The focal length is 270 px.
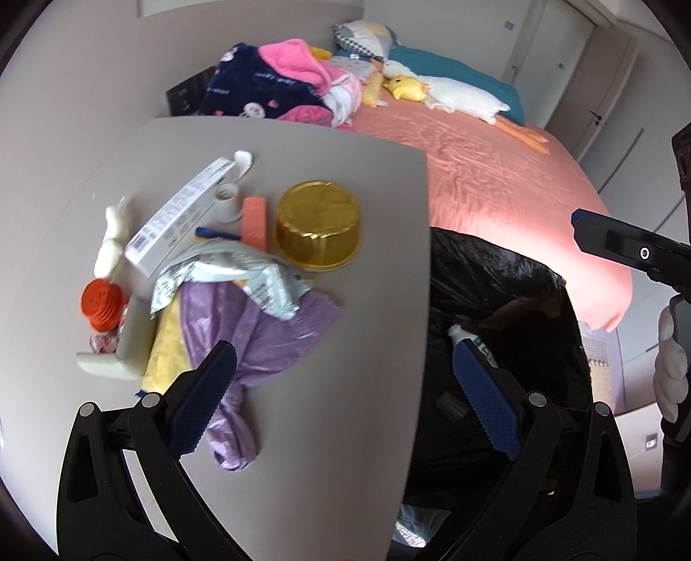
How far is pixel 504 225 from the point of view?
2.514 feet

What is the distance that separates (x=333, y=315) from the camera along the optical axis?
0.649ft

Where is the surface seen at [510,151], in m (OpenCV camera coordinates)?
(0.830, -0.624, 1.057)

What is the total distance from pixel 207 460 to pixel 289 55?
636 millimetres

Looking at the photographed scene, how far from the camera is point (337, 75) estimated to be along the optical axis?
2.098 feet

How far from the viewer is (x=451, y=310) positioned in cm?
51.6

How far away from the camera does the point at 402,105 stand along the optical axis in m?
1.09

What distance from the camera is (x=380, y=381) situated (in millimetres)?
179

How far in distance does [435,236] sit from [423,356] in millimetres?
246

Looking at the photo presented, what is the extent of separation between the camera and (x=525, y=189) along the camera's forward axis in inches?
35.13

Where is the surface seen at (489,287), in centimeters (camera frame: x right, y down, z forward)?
(26.0, 2.2, 43.7)

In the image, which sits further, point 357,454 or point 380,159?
point 380,159

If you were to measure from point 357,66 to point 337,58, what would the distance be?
8.41 inches

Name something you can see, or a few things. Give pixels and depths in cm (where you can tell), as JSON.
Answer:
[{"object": "purple bag", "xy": [255, 337], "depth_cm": 17.6}, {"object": "crumpled white wrapper", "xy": [242, 276], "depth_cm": 16.1}, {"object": "pink sheet", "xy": [497, 173], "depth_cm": 90.7}, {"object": "long white carton", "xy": [182, 216], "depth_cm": 20.2}, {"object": "duck plush", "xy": [432, 93], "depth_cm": 115.7}, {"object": "small white bottle", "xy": [458, 334]}]

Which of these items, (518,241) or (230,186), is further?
(518,241)

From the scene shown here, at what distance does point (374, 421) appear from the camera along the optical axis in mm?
163

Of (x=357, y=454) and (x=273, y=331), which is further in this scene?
(x=273, y=331)

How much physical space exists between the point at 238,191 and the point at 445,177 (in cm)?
77.9
